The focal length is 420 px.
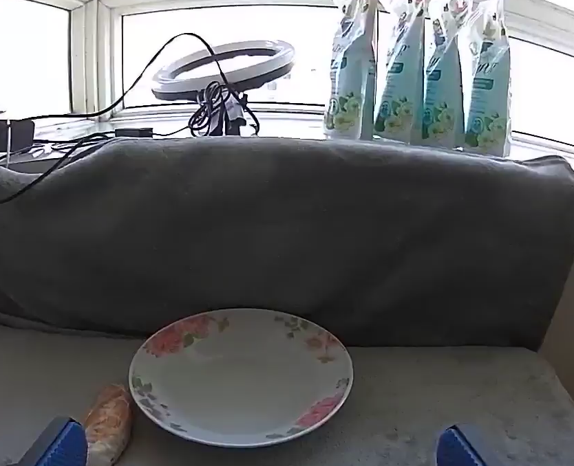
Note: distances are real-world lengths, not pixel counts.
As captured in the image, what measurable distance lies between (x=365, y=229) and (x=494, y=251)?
0.416 feet

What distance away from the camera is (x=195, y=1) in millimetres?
1003

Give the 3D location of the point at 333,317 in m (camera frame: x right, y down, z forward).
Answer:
(0.045, 0.080, 0.399)

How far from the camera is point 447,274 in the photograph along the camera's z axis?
0.377 m

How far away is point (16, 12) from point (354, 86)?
785 mm

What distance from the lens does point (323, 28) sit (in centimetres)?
105.4

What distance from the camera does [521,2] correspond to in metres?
0.935

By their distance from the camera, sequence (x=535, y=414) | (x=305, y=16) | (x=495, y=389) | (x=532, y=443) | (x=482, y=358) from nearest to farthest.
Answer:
(x=532, y=443)
(x=535, y=414)
(x=495, y=389)
(x=482, y=358)
(x=305, y=16)

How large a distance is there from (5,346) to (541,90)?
4.577ft

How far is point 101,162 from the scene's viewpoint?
13.54 inches

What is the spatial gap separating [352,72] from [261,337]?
1.085 ft

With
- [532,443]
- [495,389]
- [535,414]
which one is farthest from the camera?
[495,389]

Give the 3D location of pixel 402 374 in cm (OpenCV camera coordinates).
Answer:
(10.7, 12.6, 36.2)

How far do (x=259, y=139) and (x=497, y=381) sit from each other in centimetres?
30.8

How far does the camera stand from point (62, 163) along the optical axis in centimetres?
34.4

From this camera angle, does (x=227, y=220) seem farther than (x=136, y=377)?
Yes

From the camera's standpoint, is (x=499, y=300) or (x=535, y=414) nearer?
(x=535, y=414)

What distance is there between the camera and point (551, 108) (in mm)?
1084

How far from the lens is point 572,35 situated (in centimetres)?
94.3

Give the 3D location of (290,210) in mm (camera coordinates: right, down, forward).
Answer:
(3, -19, 365)

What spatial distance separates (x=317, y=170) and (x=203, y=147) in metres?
0.099

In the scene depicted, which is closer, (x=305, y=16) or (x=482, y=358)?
(x=482, y=358)

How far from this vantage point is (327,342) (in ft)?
1.178
